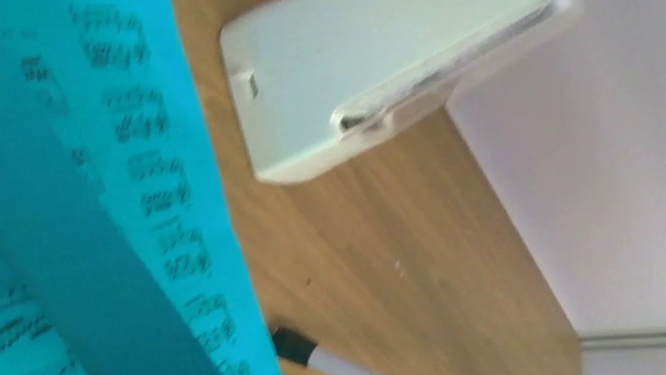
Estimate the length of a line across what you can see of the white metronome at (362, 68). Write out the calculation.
Real size ≈ 20.0 cm
Opposite edges: (236, 105), (579, 7)
Apparent size = √((579 − 236)² + (105 − 7)²) = 357 px
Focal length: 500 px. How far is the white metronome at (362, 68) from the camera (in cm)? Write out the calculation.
Depth = focal length × real size / apparent size = 500 × 20.0 / 357 = 28.0 cm
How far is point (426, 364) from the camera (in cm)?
45.7
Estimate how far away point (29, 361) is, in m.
0.198
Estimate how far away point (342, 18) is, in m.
0.274
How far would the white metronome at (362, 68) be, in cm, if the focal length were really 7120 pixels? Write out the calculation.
Depth = focal length × real size / apparent size = 7120 × 20.0 / 357 = 398.9 cm
